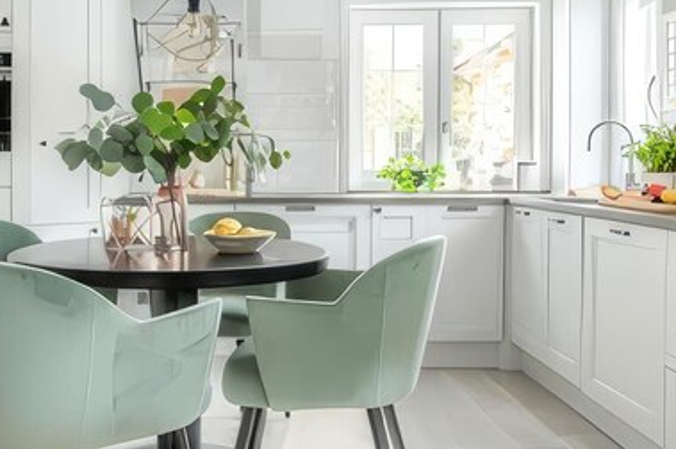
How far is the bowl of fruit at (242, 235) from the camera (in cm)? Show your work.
Opposite edges: (203, 233), (275, 236)
Actual span ≈ 21.9 cm
Span in pixels = √((275 - 203)² + (236 - 233)²) = 72 px
Focal length ≈ 800 px
Depth = focal length × actual span / span in pixels = 800 × 21.9 / 72 = 243.3 cm
